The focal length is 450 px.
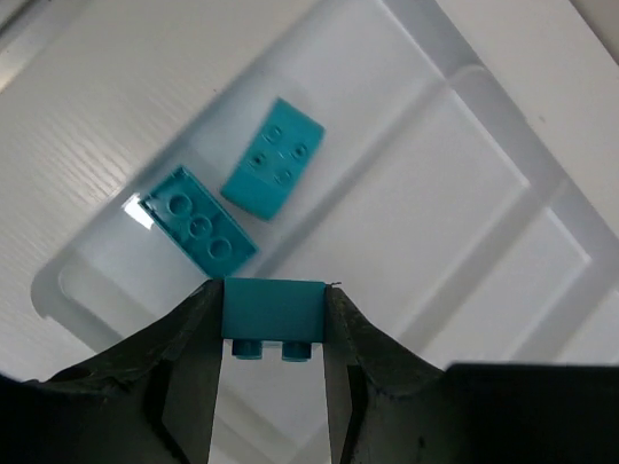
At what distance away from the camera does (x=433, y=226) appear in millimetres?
303

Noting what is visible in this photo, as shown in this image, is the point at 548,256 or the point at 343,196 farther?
the point at 548,256

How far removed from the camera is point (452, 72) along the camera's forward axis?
295 millimetres

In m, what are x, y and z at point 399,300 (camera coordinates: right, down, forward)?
(0.059, 0.045, 0.298)

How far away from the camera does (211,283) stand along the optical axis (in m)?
0.140

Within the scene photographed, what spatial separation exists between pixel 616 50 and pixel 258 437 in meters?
0.366

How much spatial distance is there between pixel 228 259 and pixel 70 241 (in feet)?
0.294

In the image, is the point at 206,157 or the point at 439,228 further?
the point at 439,228

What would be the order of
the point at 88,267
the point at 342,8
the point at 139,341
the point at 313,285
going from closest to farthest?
the point at 139,341, the point at 313,285, the point at 88,267, the point at 342,8

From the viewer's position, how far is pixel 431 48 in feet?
0.956

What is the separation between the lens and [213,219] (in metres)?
0.244

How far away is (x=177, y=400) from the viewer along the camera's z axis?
0.086m

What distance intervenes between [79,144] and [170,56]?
7.2 cm

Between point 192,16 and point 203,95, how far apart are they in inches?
1.80

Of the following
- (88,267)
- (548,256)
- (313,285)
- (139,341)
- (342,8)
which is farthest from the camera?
(548,256)

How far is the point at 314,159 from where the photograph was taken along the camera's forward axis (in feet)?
0.916

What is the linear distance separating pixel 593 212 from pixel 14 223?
36.1cm

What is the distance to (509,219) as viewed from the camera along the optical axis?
318 mm

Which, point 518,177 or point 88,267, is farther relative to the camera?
point 518,177

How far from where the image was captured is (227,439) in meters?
0.273

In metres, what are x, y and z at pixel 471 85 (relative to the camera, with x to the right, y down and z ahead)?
(0.104, -0.094, 0.294)

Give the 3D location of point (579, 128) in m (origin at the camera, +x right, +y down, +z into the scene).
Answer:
(0.197, -0.075, 0.336)

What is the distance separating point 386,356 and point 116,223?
0.208 metres
